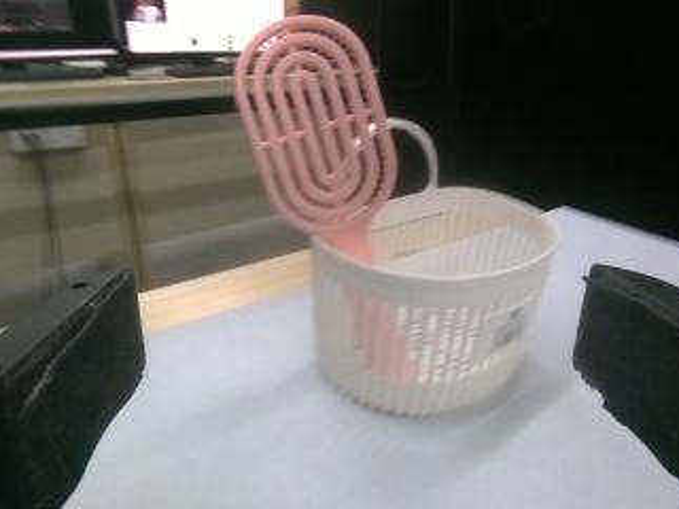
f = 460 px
Question: How distant is the white slotted basket at (499, 276) from the pink hairbrush at (319, 128)? (in centimeters)
Answer: 12.2 centimetres

Question: Of the two, pixel (582, 168) and the pink hairbrush at (319, 128), which one is farther back?
Answer: Pixel (582, 168)

Question: Find the distance between the white slotted basket at (499, 276) and the camera. (in centimeters)
Answer: 23.8 centimetres

Question: What is the distance between the camera and pixel (315, 64)? (in centimeters)
Answer: 23.9 centimetres

Question: Distance between pixel (315, 64) and pixel (510, 482) please
(in centimeters)
Answer: 24.0 centimetres

Question: Could you estimate how far pixel (510, 482) is from the camera? (in centimeters)
Answer: 24.3 centimetres

Question: Tell me how far into the scene pixel (119, 435) sits, measured from the camera. (in centimeters)
Answer: 25.2 centimetres

Question: Which object lies further away from the lens, pixel (336, 471) or pixel (561, 49)?
Answer: Pixel (561, 49)

